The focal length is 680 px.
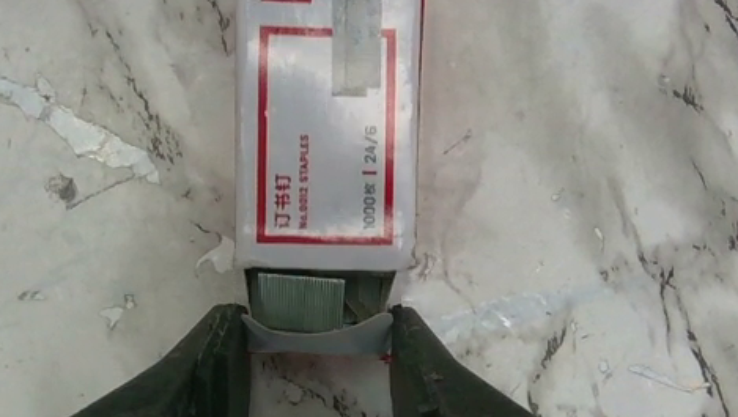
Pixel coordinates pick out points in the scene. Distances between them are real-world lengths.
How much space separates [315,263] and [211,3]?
61 millimetres

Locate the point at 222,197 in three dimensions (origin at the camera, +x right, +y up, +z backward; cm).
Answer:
(-3.3, 0.2, -15.0)

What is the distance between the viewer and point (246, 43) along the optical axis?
0.133m

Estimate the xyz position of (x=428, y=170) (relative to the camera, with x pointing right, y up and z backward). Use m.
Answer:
(0.013, 0.008, -0.154)

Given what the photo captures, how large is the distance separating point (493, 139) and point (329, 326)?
0.181 feet

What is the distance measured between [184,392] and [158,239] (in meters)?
0.063

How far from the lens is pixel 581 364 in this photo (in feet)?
0.521

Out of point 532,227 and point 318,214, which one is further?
point 532,227

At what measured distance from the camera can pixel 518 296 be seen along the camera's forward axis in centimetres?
15.7

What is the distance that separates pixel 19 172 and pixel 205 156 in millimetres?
41

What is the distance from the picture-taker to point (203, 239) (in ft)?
0.494

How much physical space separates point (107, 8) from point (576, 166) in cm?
10.9

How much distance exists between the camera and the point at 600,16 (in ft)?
0.509

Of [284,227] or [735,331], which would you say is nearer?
[284,227]

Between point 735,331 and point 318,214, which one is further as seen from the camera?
point 735,331

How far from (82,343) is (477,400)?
98mm

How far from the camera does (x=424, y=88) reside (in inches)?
6.02

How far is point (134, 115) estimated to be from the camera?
14.8cm

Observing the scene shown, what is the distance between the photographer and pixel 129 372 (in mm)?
151

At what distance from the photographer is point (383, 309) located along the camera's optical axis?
15.1 centimetres

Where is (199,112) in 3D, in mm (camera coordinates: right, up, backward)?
(-37, 21, -149)
